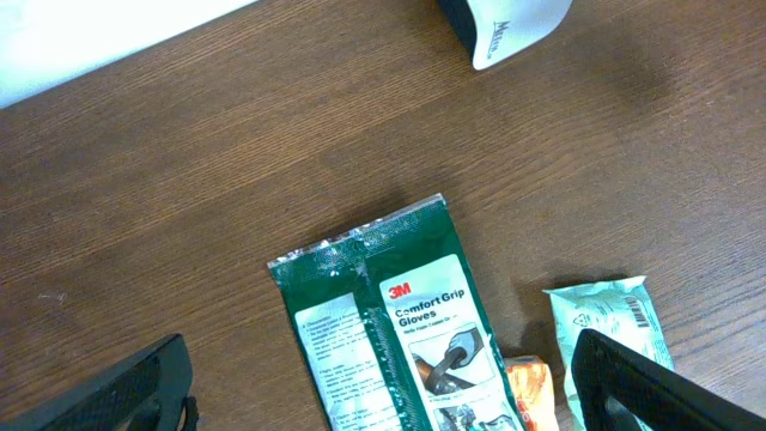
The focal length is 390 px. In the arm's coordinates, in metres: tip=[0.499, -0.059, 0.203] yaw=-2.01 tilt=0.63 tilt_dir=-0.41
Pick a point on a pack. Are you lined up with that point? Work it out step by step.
Pack: pixel (395, 334)
Where the gripper would land if lowered straight down: (387, 308)
Error right in the image ≈ 0.006 m
Error up in the image ≈ -0.018 m
Image right, in the arm's axes = (cos(yaw), sin(yaw)) = (cos(-2.01), sin(-2.01)) = (-0.425, -0.905)
Image up, in the arm's axes = (-sin(yaw), cos(yaw)) = (0.905, -0.425)
Move = error right · image right + error up · image up = 0.006 · (-0.425, -0.905) + (-0.018) · (0.905, -0.425) = (-0.019, 0.002) m
New position = tip + move = (0.499, -0.059) + (-0.019, 0.002) = (0.480, -0.057) m
Distance to move = √((-0.019)² + 0.002²) = 0.019 m
Lined up (within 0.02 m)? 0.019 < 0.02, so yes
